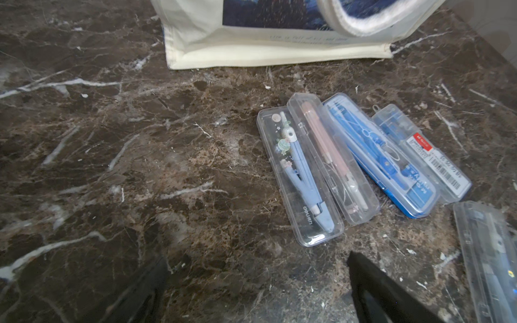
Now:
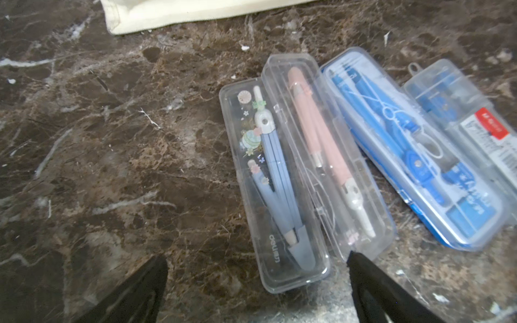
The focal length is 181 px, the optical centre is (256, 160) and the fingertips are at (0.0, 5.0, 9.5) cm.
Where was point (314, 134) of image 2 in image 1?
[323, 143]
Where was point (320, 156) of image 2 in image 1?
[329, 156]
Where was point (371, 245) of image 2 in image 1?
[366, 213]
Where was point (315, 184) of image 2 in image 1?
[328, 173]
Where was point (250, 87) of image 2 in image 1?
[277, 111]
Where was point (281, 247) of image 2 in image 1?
[311, 215]
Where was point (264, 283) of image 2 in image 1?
[300, 241]
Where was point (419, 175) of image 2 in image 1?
[388, 170]
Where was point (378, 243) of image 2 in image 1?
[370, 213]
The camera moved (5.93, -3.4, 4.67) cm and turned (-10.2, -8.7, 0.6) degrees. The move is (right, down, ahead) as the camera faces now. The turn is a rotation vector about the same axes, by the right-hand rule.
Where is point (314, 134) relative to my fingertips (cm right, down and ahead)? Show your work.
Same point in image 1: (323, 143)
Lens distortion: small
With the camera's turn undone = (323, 143) rotated by (10.2, 8.7, -0.6) degrees = (359, 106)
Shift in x = 359 - 314 = 45 px
Pixels from centre = 359 - 256 = 103 px
Depth = (focal length * move right - pixels from centre * move ahead) / shift = (181 * 5.93 - 103 * 4.67) / 45 = (1073.33 - 481.01) / 45 = 592.32 / 45 = 13.2 cm
Right of the camera = (x - centre x) * depth / focal length = (314 - 256) * 13.2 / 181 = 4.2 cm
Down from the camera = (y - centre y) * depth / focal length = (134 - 160) * 13.2 / 181 = -1.9 cm
Offset = (right, down, depth) - fingertips = (4.2, -1.9, 13.2) - (0.0, 5.0, 9.5) = (4.2, -6.9, 3.7) cm
If I closed now, would that point be between the fingertips? no
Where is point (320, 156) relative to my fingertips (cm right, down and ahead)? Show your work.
Same point in image 1: (329, 156)
Lens distortion: small
With the camera's turn undone = (329, 156) rotated by (10.2, 8.7, -0.6) degrees = (365, 121)
Shift in x = 365 - 320 = 45 px
Pixels from centre = 365 - 256 = 109 px
Depth = (focal length * move right - pixels from centre * move ahead) / shift = (181 * 5.93 - 109 * 4.67) / 45 = (1073.33 - 509.03) / 45 = 564.3 / 45 = 12.5 cm
Right of the camera = (x - centre x) * depth / focal length = (320 - 256) * 12.5 / 181 = 4.4 cm
Down from the camera = (y - centre y) * depth / focal length = (156 - 160) * 12.5 / 181 = -0.3 cm
Offset = (right, down, depth) - fingertips = (4.4, -0.3, 12.5) - (0.0, 5.0, 9.5) = (4.4, -5.3, 3.0) cm
If I closed now, would that point be between the fingertips? no
